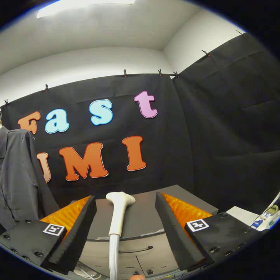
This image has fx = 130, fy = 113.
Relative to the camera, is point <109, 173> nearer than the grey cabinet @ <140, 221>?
no
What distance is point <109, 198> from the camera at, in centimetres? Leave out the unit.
44.0
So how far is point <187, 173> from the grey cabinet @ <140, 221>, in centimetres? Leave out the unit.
95.9
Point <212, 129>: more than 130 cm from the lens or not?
no
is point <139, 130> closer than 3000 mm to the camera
yes
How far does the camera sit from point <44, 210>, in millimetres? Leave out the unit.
299
